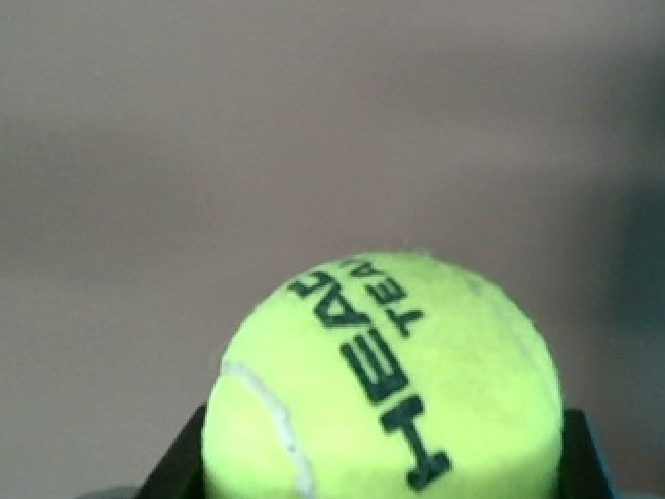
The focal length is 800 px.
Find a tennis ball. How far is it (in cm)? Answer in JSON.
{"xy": [382, 432], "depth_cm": 12.2}
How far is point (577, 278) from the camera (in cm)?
35.8
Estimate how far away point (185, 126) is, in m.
0.319
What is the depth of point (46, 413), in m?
0.349
